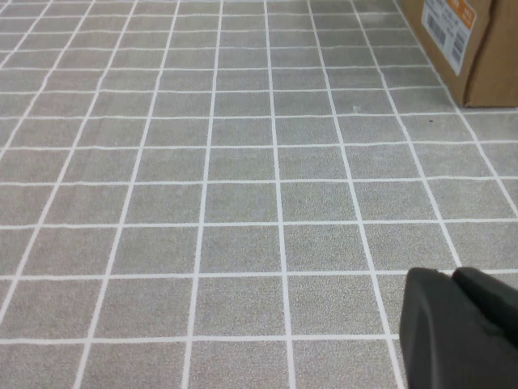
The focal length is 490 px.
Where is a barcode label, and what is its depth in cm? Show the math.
Pixel: (459, 44)
Opposite edges: (455, 60), (462, 33)
Apparent size = sqrt((462 - 455)**2 + (60 - 33)**2) = 28 px
Real size ~ 2.1 cm
Depth = focal length * real size / apparent size = 490 * 2.1 / 28 = 36.8 cm
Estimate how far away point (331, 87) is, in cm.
42.0
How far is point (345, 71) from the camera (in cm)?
44.1
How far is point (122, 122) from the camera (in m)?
0.386
